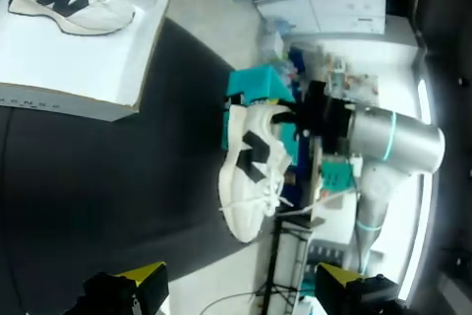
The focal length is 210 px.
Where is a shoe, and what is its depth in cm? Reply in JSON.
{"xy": [255, 167], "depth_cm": 36.9}
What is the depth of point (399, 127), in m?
0.271
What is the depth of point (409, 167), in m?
0.289
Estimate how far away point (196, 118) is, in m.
0.548
